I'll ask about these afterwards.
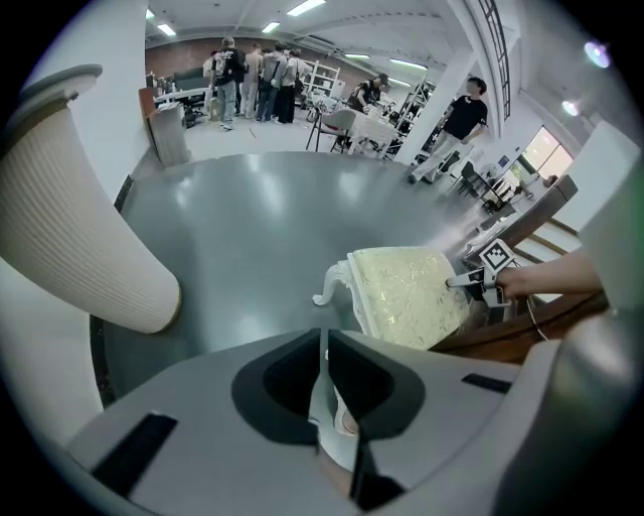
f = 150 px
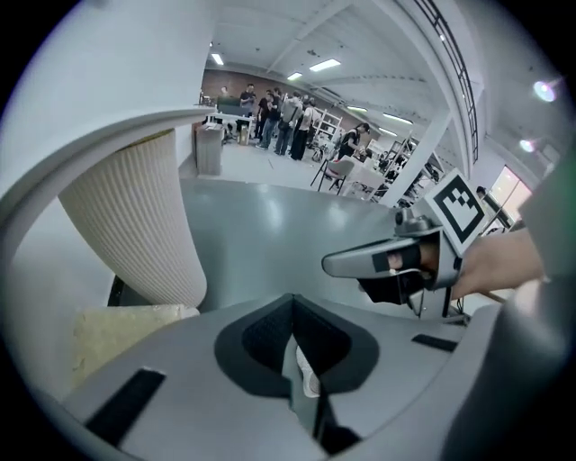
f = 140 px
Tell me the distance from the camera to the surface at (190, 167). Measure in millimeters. 1553 mm
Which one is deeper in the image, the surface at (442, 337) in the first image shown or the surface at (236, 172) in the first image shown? the surface at (236, 172) in the first image shown
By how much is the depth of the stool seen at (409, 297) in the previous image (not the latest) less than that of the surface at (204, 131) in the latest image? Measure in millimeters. 1122 mm
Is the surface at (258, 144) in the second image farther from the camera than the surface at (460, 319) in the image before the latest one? yes
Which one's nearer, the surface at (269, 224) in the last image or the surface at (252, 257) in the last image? the surface at (252, 257) in the last image
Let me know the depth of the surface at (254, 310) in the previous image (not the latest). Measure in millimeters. 560 mm
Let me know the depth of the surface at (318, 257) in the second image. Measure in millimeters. 1004 mm
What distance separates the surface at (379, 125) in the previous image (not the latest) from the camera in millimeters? 1757 mm
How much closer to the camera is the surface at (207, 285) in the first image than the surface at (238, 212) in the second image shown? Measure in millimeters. 549 mm
